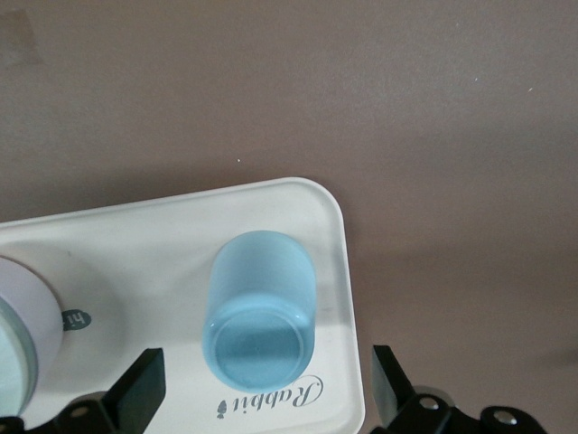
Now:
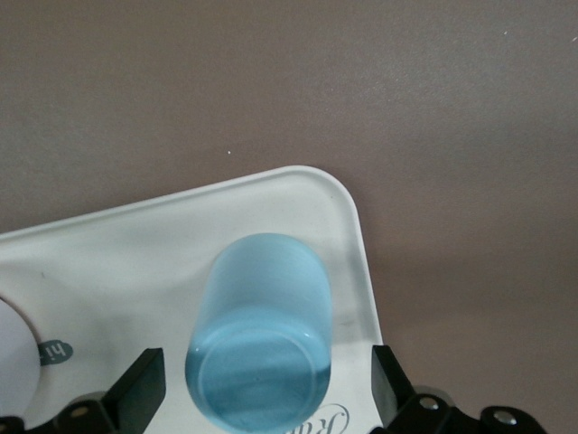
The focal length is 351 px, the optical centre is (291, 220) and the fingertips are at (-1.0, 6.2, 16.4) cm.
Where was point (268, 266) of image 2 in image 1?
[268, 260]
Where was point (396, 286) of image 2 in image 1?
[371, 281]
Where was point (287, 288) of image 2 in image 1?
[283, 280]
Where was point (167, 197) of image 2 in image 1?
[182, 196]
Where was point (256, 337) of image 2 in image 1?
[259, 317]
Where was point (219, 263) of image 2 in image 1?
[225, 254]
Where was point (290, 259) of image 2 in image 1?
[285, 255]
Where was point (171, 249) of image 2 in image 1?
[182, 238]
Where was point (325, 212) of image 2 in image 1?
[316, 217]
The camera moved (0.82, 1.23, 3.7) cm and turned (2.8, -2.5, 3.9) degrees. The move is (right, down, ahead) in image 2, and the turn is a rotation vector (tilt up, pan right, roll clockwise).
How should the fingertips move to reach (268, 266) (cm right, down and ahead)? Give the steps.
Same point in image 1: (268, 260)
Lens distortion: small
Without the rotation = (268, 260) rotated by (-2.8, 2.5, -3.9) degrees = (287, 278)
Disparity in x = 287 - 268 = 19 px
Pixels from centre = 287 - 291 = -4 px
Depth = (focal length * move right - pixels from centre * move ahead) / disparity = (351 * 0.82 - (-4) * 3.7) / 19 = (287.82 - (-14.8)) / 19 = 302.62 / 19 = 15.9 cm
Right of the camera = (x - centre x) * depth / focal length = (268 - 291) * 15.9 / 351 = -1.0 cm
Down from the camera = (y - centre y) * depth / focal length = (266 - 220) * 15.9 / 351 = 2.1 cm
Offset = (right, down, depth) - fingertips = (-1.0, 2.1, 15.9) - (-1.0, 6.2, 16.4) = (0.0, -4.1, -0.5) cm
Between the fingers? no
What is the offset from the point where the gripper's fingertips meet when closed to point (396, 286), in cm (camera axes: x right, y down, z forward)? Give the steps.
Same point in image 1: (371, 281)
Lens distortion: small
Without the rotation = (371, 281) rotated by (-2.8, 2.5, -3.9) degrees = (393, 293)
Disparity in y = 293 - 286 = 7 px, too small to triangulate
Depth ≈ 21.6 cm
Right of the camera = (x - centre x) * depth / focal length = (396 - 291) * 21.6 / 351 = 6.5 cm
Down from the camera = (y - centre y) * depth / focal length = (286 - 220) * 21.6 / 351 = 4.1 cm
Offset = (right, down, depth) - fingertips = (6.5, 4.1, 21.6) - (-1.0, 6.2, 16.4) = (7.5, -2.1, 5.2) cm
Between the fingers? no
